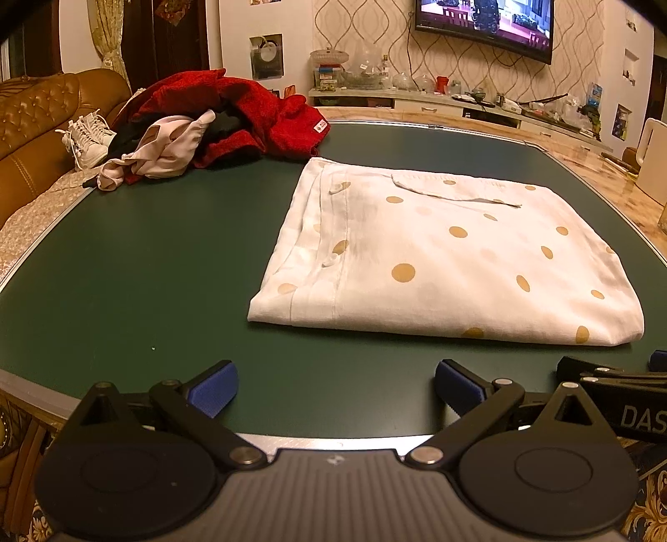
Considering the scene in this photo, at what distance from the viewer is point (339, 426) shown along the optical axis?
134 millimetres

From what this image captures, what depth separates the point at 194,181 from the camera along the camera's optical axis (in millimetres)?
345

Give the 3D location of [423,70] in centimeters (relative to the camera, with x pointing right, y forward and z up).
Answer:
(63.3, 190.2, 163.0)

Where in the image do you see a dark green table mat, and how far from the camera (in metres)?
[146,271], 0.217 metres

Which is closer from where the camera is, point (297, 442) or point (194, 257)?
point (297, 442)

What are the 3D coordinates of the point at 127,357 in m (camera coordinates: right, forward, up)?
(-0.133, 0.156, -0.046)

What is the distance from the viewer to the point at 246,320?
0.181m

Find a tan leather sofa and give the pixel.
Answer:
[37,121]

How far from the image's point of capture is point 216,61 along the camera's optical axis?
6.306ft

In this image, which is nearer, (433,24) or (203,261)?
(203,261)

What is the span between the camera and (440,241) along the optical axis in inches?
7.33

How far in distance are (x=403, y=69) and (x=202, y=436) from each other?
2542 millimetres

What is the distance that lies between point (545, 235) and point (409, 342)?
160 mm

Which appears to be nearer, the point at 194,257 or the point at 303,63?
the point at 194,257

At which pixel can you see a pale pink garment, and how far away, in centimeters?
[162, 154], 34.4 centimeters

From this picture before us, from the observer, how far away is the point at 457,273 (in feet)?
0.555

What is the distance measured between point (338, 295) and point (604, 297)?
7.98 inches

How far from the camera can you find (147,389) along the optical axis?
14.2 centimetres

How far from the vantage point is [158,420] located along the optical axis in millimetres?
80

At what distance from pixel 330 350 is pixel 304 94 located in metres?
2.386
